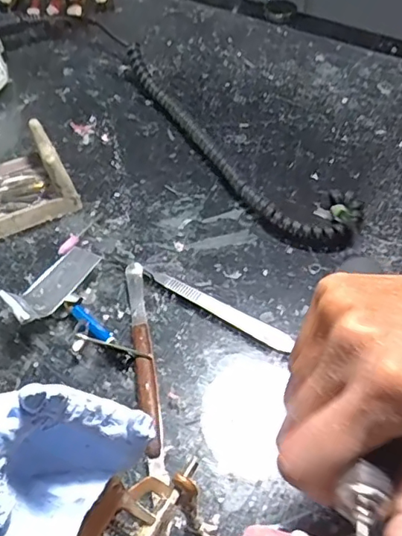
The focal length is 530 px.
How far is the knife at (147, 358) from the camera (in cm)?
31.6
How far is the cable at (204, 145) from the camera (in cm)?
42.7
